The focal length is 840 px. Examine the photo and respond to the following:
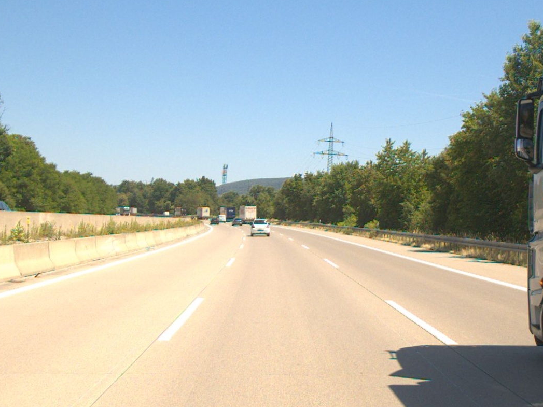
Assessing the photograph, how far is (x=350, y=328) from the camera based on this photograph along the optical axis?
12.3 meters

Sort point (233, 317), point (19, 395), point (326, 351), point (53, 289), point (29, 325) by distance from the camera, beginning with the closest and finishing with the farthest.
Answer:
point (19, 395) < point (326, 351) < point (29, 325) < point (233, 317) < point (53, 289)

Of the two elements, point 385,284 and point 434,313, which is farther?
point 385,284

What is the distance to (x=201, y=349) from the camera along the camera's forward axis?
10.2 m

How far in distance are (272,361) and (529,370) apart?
2.78 m

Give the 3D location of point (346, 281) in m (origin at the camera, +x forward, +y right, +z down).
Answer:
(21.86, 1.96, 1.94)

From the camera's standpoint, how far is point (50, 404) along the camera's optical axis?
7065 mm

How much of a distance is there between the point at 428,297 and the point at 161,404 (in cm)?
1107

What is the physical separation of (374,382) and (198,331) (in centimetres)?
429

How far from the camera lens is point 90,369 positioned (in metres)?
8.69

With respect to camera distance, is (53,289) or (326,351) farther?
(53,289)

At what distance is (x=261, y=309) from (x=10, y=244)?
13.5 metres

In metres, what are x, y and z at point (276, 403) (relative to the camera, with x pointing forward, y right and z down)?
(7.02, 0.04, 1.61)

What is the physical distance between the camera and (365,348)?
406 inches

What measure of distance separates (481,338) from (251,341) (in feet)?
10.1

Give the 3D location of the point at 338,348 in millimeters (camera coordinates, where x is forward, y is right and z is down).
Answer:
(10348, 838, 1709)

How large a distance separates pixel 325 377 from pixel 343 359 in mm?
1077

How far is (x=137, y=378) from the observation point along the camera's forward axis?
813cm

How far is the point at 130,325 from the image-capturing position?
12373 mm

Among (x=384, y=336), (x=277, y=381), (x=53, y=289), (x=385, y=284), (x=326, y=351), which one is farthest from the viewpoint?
(x=385, y=284)

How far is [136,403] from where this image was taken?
712cm

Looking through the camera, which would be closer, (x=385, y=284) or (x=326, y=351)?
(x=326, y=351)

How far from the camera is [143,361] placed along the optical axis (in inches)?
363
